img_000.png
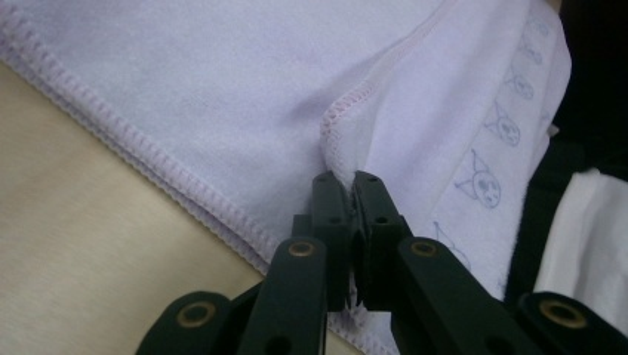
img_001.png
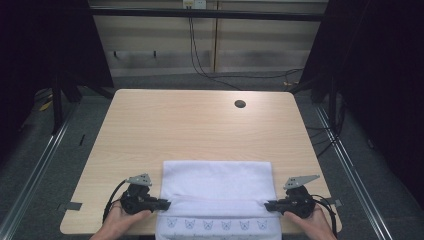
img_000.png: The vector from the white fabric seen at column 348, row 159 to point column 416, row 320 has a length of 0.06m.
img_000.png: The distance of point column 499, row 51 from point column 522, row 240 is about 0.14m.
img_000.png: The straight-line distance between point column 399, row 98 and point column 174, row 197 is 0.12m.
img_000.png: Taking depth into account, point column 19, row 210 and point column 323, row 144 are 0.10m apart.
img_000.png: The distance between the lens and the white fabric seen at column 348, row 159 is 0.11m.
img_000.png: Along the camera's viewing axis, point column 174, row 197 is 0.10m out.
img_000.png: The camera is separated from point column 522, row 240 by 0.24m.
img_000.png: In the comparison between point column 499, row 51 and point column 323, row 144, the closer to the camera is point column 323, row 144.
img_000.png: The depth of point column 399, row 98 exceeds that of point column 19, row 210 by 0.06m.
